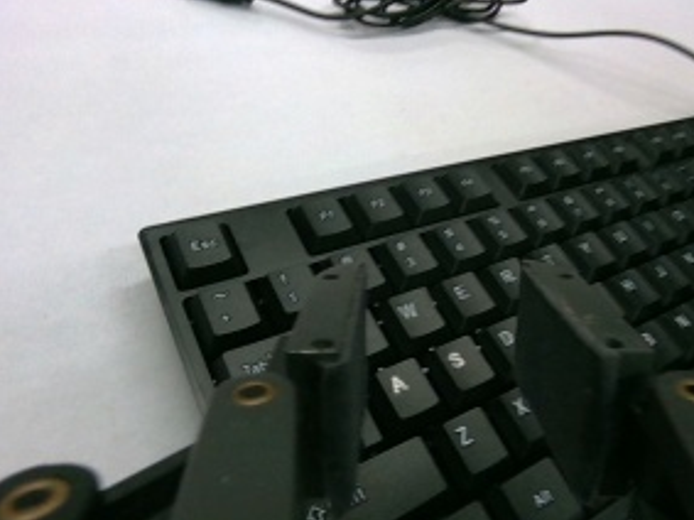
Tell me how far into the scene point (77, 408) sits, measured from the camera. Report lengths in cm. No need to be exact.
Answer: Around 14 centimeters.
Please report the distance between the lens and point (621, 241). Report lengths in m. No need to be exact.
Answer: The camera is 0.19 meters from point (621, 241).
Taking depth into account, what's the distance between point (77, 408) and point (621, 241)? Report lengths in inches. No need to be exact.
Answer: Around 7 inches, point to point.
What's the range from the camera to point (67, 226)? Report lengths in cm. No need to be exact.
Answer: Around 18 centimeters.
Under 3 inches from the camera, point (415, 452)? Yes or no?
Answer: no
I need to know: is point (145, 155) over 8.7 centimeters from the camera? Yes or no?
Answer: yes
